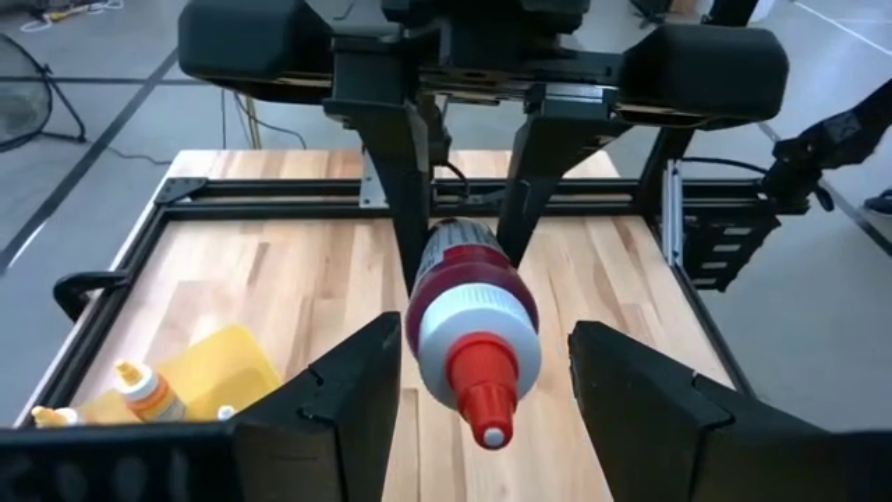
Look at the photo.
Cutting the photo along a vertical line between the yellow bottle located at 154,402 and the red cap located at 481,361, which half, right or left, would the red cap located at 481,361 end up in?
Right.
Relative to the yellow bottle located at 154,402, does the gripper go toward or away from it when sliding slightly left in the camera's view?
Toward.
